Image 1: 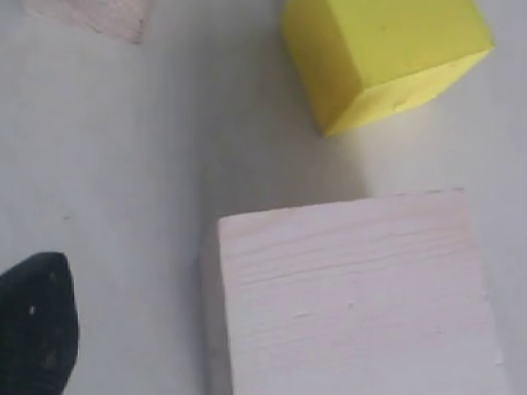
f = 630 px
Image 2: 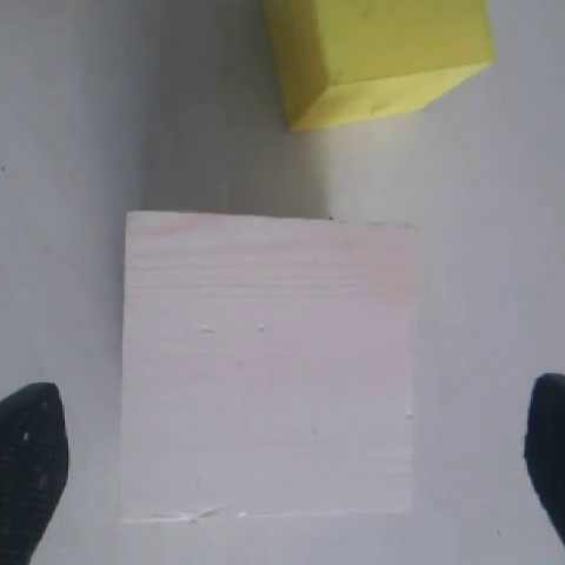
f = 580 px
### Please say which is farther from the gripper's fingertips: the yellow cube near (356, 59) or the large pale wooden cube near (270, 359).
The yellow cube

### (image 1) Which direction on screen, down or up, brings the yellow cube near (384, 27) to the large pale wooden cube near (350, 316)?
Down

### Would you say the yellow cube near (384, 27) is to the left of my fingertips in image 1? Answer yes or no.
No

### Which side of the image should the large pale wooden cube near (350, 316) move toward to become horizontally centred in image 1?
Left

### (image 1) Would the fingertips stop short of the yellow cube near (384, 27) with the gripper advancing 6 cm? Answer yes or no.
Yes

